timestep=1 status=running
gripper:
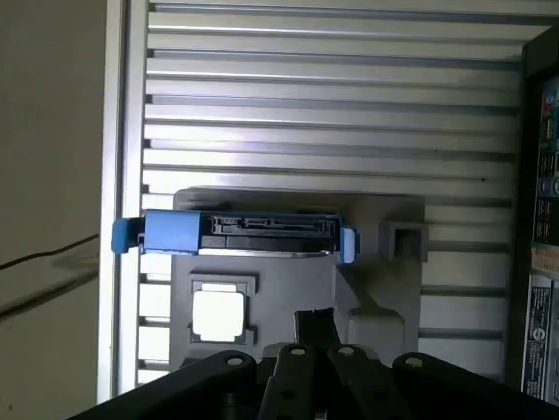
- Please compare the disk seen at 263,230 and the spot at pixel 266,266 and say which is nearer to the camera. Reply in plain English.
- The disk seen at 263,230 is nearer the lens.
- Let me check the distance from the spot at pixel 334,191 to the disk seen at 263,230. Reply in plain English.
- They're about 16.4 cm apart.
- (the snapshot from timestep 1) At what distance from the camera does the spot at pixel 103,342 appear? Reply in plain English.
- About 35.4 cm.
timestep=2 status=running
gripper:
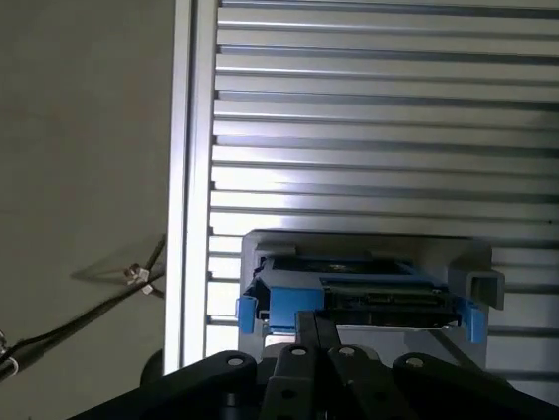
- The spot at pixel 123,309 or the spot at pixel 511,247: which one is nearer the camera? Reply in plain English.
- The spot at pixel 511,247, it seems.
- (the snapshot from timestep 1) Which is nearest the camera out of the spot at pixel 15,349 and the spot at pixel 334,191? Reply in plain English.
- The spot at pixel 334,191 is in front.
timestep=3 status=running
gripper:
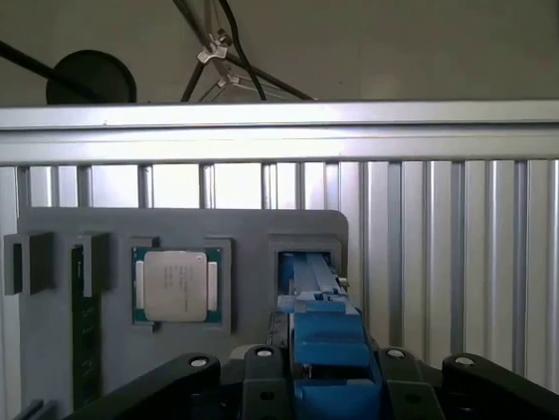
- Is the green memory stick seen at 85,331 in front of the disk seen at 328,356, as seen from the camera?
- no
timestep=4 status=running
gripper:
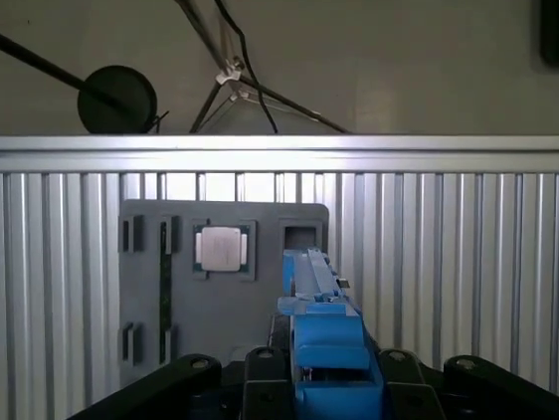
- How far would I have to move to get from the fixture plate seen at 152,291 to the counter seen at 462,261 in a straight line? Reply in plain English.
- Roughly 31.0 cm in a straight line.
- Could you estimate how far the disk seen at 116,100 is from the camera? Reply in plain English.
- It's about 116.5 cm away.
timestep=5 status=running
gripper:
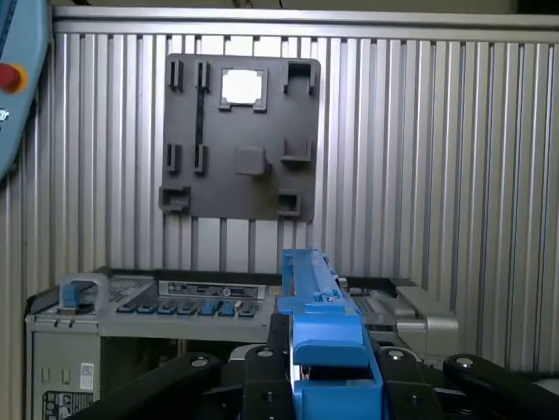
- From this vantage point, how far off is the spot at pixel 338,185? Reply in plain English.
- 53.3 cm or so.
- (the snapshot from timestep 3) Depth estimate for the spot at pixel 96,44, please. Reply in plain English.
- 105.0 cm.
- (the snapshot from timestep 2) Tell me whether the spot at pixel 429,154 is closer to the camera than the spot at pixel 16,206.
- yes
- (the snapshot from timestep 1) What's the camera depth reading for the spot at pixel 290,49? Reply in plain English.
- It's roughly 34.1 cm from the lens.
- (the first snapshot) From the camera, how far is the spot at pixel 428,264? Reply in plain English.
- I'd estimate 34.3 cm.
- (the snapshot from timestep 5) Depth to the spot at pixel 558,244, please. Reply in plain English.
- Maybe 52.9 cm.
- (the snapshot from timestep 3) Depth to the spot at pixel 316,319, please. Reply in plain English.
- The depth is 12.1 cm.
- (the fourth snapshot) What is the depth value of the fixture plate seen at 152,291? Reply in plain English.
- The camera is 38.8 cm from the fixture plate seen at 152,291.
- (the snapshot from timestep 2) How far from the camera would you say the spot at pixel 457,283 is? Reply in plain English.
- That's 31.6 cm.
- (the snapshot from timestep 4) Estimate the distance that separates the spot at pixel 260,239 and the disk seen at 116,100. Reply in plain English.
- Best guess: 97.3 cm.
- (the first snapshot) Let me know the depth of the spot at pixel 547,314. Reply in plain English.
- I'd estimate 31.4 cm.
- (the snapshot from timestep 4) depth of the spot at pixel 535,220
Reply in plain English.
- The camera is 39.4 cm from the spot at pixel 535,220.
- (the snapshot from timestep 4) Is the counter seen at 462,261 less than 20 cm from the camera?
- no
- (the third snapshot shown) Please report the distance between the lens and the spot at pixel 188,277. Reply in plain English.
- It's roughly 23.2 cm from the lens.
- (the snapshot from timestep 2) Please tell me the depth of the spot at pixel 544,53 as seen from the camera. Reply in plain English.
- Around 33.5 cm.
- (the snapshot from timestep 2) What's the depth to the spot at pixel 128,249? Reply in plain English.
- That's 117.2 cm.
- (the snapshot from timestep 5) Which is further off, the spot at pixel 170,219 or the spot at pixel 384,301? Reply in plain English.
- The farther one is the spot at pixel 170,219.
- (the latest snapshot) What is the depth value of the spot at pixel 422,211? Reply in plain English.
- About 53.1 cm.
